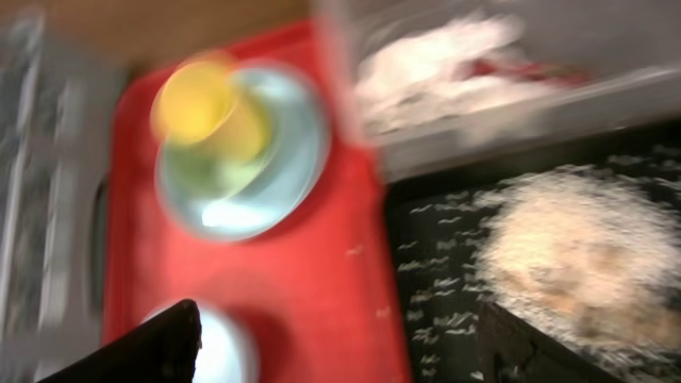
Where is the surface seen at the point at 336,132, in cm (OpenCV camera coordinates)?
(0.0, -5.8, 34.4)

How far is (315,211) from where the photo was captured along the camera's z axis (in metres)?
0.329

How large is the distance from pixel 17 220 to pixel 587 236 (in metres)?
0.479

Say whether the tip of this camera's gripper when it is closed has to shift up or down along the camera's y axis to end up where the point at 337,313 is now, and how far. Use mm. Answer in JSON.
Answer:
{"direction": "down", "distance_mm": 72}

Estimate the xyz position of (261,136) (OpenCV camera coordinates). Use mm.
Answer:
(-72, -51, 325)

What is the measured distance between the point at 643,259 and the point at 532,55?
0.191m

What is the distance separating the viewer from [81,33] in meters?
0.495

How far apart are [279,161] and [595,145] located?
261mm

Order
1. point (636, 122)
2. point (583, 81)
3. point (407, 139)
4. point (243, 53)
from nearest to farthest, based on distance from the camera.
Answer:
1. point (407, 139)
2. point (636, 122)
3. point (583, 81)
4. point (243, 53)

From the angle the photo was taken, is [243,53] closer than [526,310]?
No

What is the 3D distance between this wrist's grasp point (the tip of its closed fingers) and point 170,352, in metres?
0.041

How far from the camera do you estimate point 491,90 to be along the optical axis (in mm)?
278

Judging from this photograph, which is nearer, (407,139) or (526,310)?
(407,139)

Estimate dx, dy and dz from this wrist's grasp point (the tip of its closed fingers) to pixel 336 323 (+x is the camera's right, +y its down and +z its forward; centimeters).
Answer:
(0.0, 8.0, 20.3)

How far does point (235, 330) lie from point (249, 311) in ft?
0.066

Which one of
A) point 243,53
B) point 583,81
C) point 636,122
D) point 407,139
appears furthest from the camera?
point 243,53

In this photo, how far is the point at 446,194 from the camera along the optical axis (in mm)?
302

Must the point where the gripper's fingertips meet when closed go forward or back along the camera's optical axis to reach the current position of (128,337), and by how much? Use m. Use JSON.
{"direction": "back", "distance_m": 0.025}

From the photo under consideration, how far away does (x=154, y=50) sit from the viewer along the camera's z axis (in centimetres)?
44.8

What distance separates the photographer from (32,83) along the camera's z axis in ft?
1.108

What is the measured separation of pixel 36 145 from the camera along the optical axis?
0.331 meters

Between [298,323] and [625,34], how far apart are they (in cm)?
38.2

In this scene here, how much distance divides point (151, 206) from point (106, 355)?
14.08 inches

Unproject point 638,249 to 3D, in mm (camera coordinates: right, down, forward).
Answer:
(225, 44, 255)

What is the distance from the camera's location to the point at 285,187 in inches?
13.05

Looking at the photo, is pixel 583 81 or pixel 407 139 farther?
pixel 583 81

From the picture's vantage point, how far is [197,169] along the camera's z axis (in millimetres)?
348
